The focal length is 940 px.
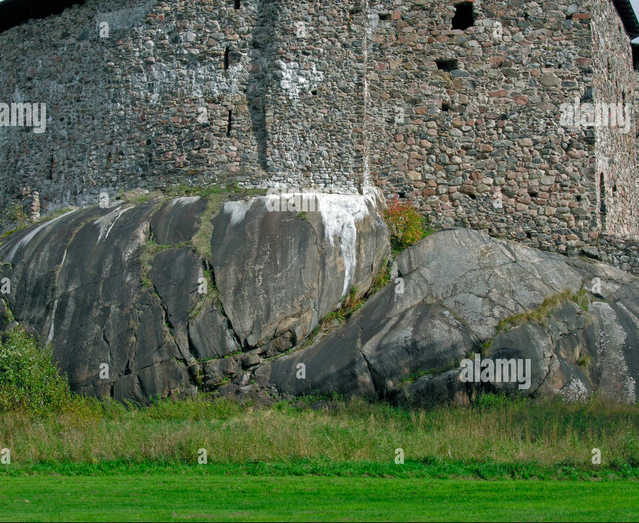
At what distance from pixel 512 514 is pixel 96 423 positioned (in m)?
12.0

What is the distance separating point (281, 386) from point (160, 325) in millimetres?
3820

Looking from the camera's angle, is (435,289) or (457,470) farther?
(435,289)

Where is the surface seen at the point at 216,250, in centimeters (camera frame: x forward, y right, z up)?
(2708, -298, 32)

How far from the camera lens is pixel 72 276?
89.2ft

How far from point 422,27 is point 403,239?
7446mm

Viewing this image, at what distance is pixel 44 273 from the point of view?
27362 millimetres

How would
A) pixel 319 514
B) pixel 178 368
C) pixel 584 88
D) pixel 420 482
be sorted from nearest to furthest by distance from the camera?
pixel 319 514
pixel 420 482
pixel 178 368
pixel 584 88

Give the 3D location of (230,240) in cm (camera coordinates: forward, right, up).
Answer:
(2726, -259, 61)

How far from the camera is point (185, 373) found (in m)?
25.5

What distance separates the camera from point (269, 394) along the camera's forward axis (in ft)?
82.7

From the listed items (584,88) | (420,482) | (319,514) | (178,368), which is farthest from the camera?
(584,88)

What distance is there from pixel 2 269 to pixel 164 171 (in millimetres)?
6209

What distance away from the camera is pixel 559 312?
2655 cm

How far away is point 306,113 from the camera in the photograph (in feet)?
98.1

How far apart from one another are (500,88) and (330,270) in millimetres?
8875

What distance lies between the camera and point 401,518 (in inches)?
554

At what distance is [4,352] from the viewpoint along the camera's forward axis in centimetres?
2514

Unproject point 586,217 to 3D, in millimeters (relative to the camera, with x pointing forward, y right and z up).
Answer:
(29714, 8425, 1392)

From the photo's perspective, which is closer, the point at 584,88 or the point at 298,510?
the point at 298,510

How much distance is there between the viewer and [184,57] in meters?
31.4

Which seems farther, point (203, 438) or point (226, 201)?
point (226, 201)

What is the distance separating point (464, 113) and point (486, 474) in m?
15.6
